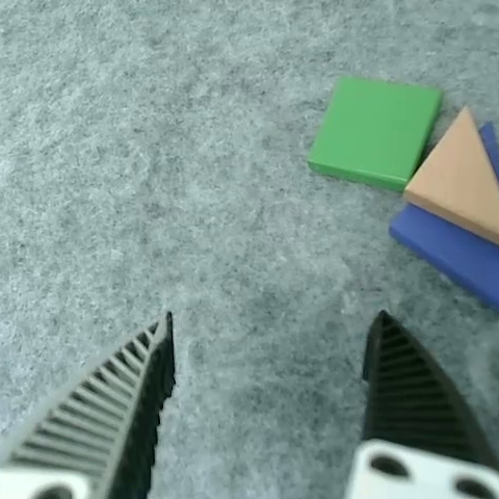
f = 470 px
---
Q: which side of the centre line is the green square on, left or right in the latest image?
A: Right.
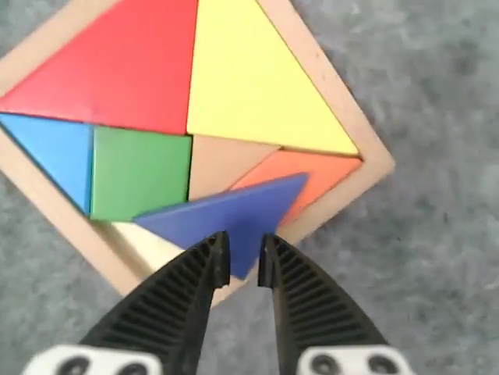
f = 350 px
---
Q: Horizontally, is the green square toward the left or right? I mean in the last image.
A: Left.
